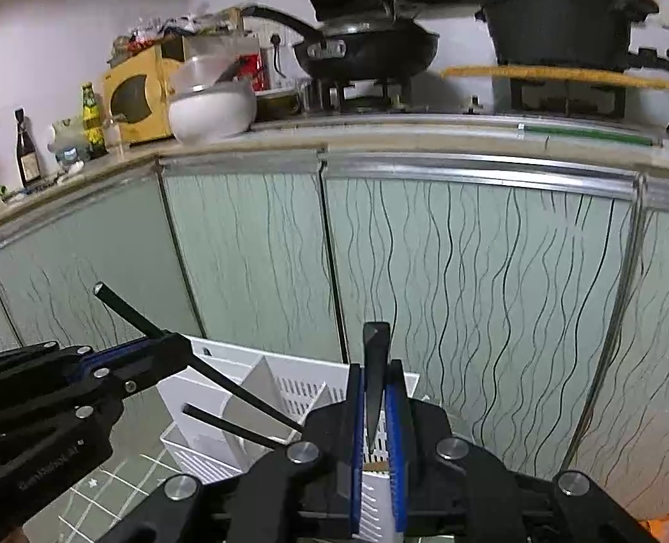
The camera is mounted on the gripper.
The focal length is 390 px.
Between pixel x=191, y=468 and pixel x=505, y=270, the more distant from the lens is pixel x=505, y=270.
Between pixel x=146, y=207 and pixel x=253, y=69, the more distant from the lens is pixel x=253, y=69.
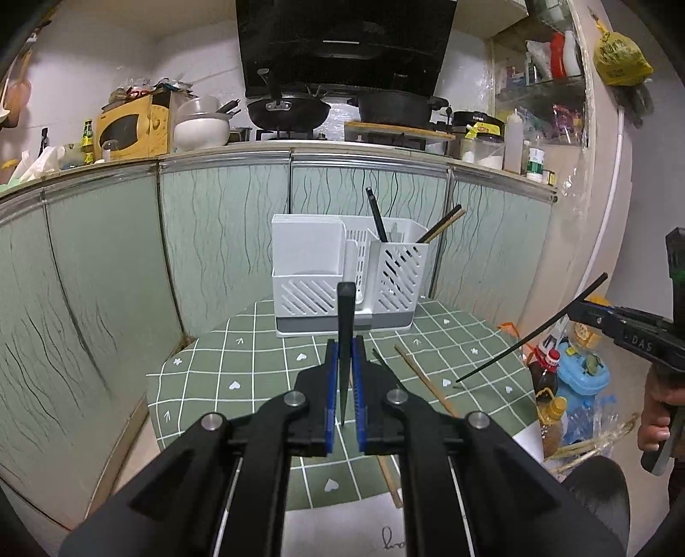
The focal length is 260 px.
Between pixel x=190, y=384 and pixel x=376, y=406, the more distant from the lens is pixel x=190, y=384.
Between pixel x=286, y=413 and pixel x=527, y=239, the more distant from the lens is pixel x=527, y=239.
